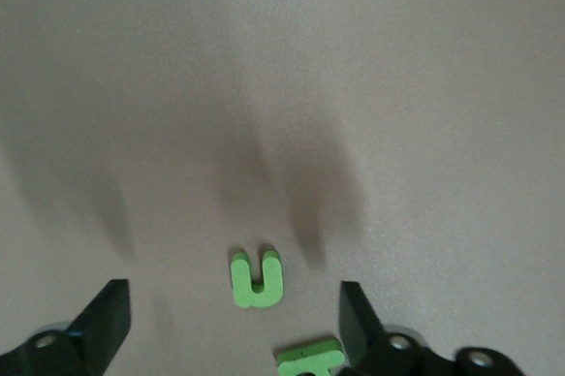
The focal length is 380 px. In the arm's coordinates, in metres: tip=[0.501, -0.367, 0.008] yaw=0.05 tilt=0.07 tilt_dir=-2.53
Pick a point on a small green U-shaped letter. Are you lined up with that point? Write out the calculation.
Small green U-shaped letter: pixel (249, 294)
Spot straight below the gripper: (236, 296)
Offset right in the image: about 0.006 m
Offset up in the image: about 0.001 m
Image right, in the arm's axes = (cos(yaw), sin(yaw)) = (cos(0.05), sin(0.05)) = (0.999, 0.050)
Image up, in the arm's axes = (-sin(yaw), cos(yaw)) = (-0.050, 0.999)
Move = offset right * image right + offset up * image up = 0.006 * (0.999, 0.050) + 0.001 * (-0.050, 0.999) = (0.006, 0.001) m
Goal = tip + move = (0.501, -0.367) + (0.006, 0.001) = (0.507, -0.366) m
Distance to move = sqrt(0.006^2 + 0.001^2) = 0.006 m
Lined up (within 0.02 m)? 0.006 < 0.02, so yes
